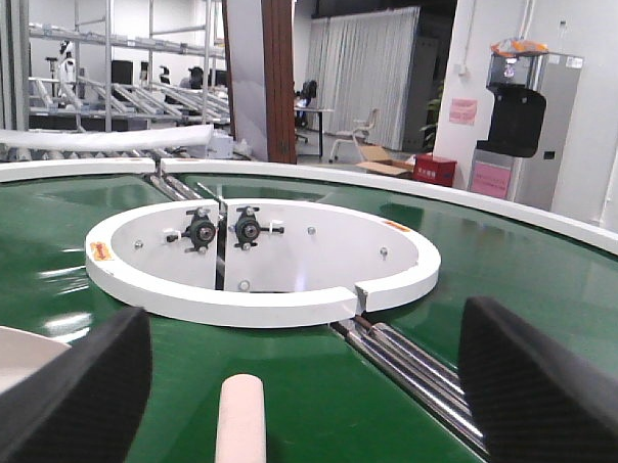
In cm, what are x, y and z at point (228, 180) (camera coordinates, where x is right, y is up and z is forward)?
(-25.5, 16.4, 160.7)

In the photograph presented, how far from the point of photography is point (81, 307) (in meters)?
0.697

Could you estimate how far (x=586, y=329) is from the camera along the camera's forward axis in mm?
793

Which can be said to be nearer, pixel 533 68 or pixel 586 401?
pixel 586 401

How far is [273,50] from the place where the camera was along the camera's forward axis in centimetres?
200.4

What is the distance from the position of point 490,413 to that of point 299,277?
1110mm

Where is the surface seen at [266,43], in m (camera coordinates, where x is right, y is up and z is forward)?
(-0.167, 0.748, 1.983)

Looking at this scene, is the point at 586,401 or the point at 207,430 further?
the point at 207,430

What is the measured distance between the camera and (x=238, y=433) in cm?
41.0

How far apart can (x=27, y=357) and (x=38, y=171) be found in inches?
37.59

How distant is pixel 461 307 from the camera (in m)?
0.830

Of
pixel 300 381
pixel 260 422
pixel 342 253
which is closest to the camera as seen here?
pixel 260 422

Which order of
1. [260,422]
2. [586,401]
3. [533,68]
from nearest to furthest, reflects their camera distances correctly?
[586,401] < [260,422] < [533,68]

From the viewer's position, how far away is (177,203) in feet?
3.631

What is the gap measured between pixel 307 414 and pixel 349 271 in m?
0.651

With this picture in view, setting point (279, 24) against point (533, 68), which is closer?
point (279, 24)

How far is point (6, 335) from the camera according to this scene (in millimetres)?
539

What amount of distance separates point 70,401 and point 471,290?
88.4 centimetres

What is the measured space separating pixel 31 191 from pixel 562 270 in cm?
122.4

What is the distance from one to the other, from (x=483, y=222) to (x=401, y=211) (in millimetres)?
219

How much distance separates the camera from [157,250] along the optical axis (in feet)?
3.420

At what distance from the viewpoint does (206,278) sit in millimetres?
1168

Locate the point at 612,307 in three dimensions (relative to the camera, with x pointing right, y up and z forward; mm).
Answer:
(519, -129, 887)
